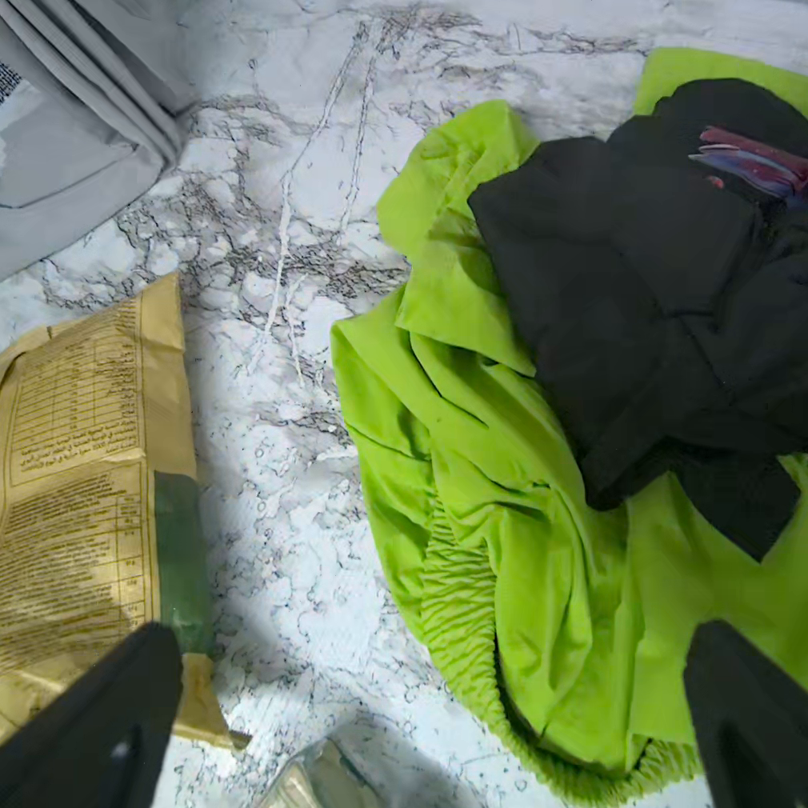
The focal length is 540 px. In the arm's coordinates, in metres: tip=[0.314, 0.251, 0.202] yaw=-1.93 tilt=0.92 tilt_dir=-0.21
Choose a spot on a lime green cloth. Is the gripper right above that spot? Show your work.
Lime green cloth: pixel (546, 586)
Going straight down, the gripper lands at: (497, 636)
Gap right in the picture ≈ 0.021 m
Gap up in the picture ≈ 0.018 m
Picture right, in the arm's axes = (cos(yaw), sin(yaw)) = (cos(-1.93), sin(-1.93)) = (-0.352, -0.936)
Picture up, in the arm's axes = (-sin(yaw), cos(yaw)) = (0.936, -0.352)
Move = gap right × picture right + gap up × picture up = 0.021 × (-0.352, -0.936) + 0.018 × (0.936, -0.352) = (0.009, -0.026) m
Goal = tip + move = (0.314, 0.251) + (0.009, -0.026) = (0.323, 0.225) m
Length of the move = √(0.009² + (-0.026)²) = 0.028 m
Lined up (within 0.02 m)? 0.028 ≥ 0.02, so no
